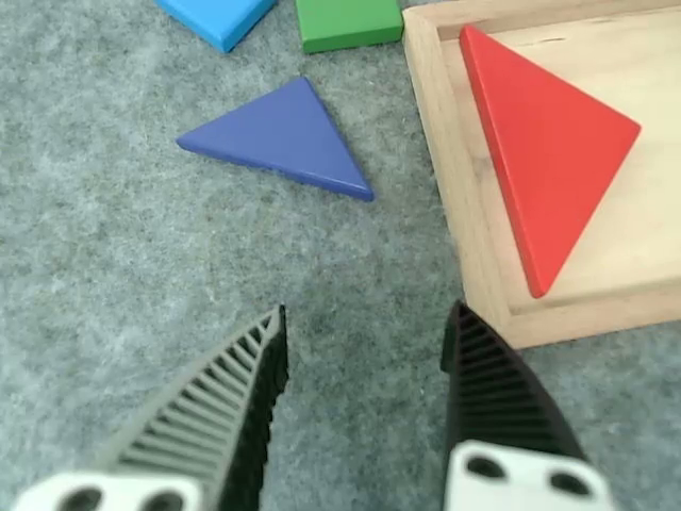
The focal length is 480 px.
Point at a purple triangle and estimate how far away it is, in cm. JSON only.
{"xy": [282, 138], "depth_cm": 12.8}
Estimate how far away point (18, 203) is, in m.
0.127
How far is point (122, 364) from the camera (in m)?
0.117
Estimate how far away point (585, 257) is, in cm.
12.5
